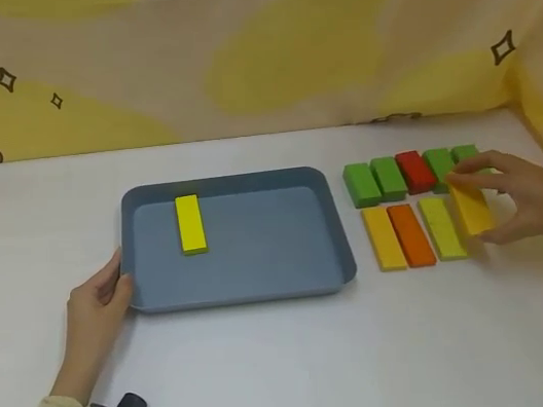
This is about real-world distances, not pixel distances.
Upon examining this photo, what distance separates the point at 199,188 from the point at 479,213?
337 mm

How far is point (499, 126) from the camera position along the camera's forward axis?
0.740m

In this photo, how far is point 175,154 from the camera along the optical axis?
73.2 centimetres

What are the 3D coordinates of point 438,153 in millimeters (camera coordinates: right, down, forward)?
(220, -76, 699)

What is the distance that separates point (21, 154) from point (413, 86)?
56.9 cm

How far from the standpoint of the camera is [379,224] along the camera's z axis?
0.652m

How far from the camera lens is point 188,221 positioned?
637 mm

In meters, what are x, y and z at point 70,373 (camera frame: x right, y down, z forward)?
(-0.199, 0.188, 0.468)

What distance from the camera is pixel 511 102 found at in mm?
725

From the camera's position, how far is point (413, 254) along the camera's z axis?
63.0cm

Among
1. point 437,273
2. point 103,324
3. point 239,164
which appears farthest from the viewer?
point 239,164

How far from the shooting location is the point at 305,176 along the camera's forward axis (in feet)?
2.281

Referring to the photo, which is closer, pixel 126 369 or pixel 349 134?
pixel 126 369

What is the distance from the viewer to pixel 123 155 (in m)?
0.732

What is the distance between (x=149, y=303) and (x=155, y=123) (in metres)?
0.283

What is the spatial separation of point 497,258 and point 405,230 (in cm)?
10.8

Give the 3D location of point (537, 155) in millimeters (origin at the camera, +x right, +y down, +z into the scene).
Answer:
(355, -75, 730)

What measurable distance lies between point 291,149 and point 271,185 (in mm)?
76

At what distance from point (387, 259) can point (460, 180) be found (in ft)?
0.430

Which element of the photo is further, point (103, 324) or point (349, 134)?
point (349, 134)

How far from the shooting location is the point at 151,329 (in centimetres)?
56.3

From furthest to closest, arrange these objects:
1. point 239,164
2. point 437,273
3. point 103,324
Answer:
point 239,164 > point 437,273 > point 103,324
